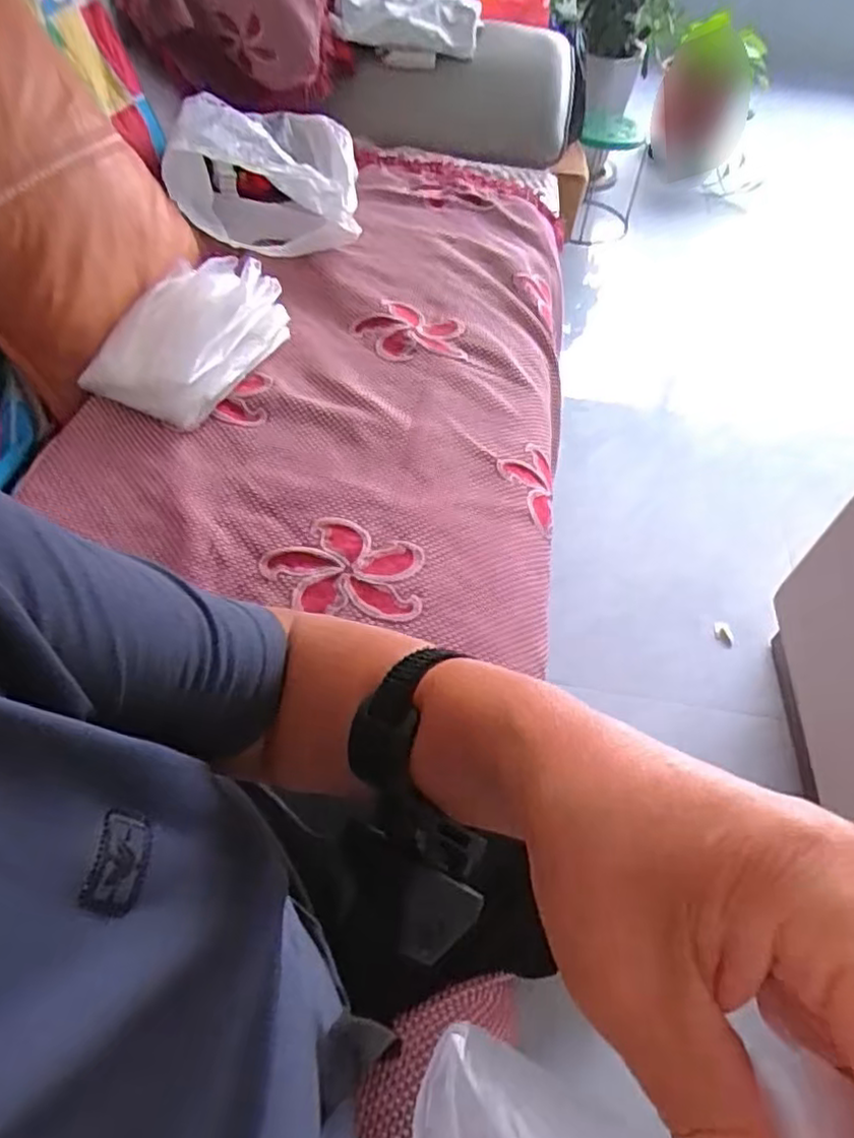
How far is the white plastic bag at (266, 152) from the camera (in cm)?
100.2
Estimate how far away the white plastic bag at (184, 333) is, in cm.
79.4
